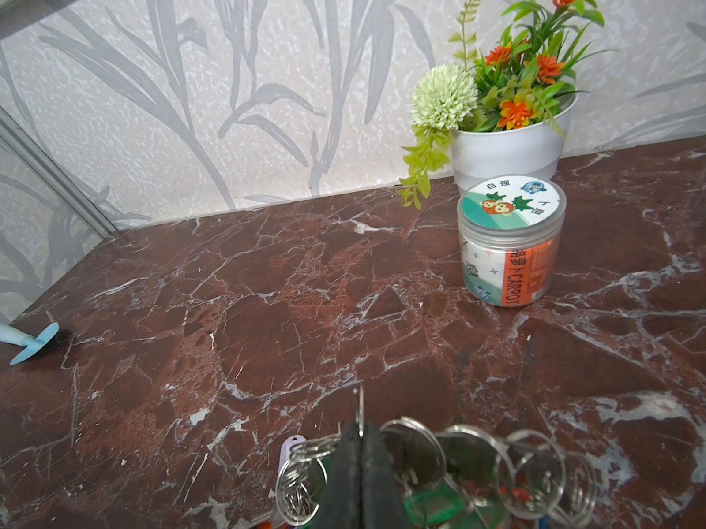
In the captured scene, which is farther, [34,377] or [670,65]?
[34,377]

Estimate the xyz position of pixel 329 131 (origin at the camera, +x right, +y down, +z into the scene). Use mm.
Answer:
(-39, -214, 514)

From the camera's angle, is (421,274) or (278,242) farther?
(278,242)

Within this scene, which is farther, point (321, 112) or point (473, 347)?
point (321, 112)

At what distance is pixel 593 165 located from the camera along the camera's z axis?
38.9 centimetres

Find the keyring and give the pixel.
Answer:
(360,406)

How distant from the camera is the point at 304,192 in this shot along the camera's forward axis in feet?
1.985

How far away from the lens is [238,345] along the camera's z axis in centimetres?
35.8

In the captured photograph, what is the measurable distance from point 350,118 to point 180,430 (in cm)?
46.0

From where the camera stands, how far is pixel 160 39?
474 millimetres

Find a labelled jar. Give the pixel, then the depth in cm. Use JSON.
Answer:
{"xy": [510, 243], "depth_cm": 23.6}

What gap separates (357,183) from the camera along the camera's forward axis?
0.565 meters

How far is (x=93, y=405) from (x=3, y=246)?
527 millimetres

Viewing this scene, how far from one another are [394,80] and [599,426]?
44.9cm

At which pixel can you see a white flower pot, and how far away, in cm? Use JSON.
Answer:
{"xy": [508, 147], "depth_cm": 28.7}

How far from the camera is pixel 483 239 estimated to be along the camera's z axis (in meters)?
0.249

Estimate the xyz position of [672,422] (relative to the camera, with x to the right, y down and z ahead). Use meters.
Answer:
(0.212, 0.098, 0.194)

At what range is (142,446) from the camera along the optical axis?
11.89 inches

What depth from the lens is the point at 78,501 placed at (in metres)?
0.281

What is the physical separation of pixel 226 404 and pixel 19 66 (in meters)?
0.709
